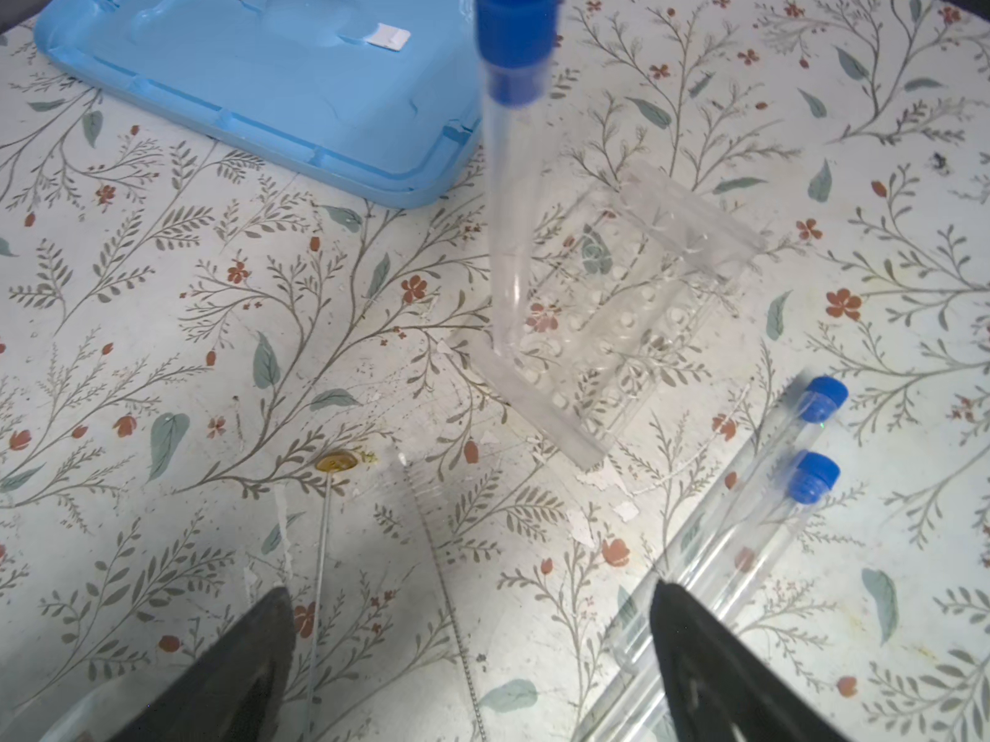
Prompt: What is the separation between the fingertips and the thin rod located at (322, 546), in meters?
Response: roughly 0.126 m

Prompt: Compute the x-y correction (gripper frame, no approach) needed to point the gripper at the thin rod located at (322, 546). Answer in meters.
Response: left 0.069 m and down 0.068 m

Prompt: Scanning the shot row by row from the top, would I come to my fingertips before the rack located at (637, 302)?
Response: no

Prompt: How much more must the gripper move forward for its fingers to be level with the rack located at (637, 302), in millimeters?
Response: roughly 160 mm

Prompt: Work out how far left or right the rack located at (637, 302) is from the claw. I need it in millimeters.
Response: right 93 mm

